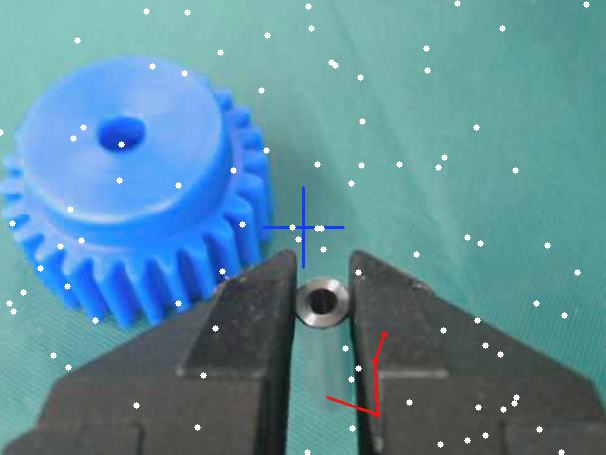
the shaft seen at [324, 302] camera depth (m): 0.148
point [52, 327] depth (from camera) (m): 0.250
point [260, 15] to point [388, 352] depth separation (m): 0.212
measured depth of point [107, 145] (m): 0.239
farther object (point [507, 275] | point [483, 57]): point [483, 57]
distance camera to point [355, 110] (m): 0.291
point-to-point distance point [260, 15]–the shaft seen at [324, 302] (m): 0.197
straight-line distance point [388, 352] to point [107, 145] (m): 0.154
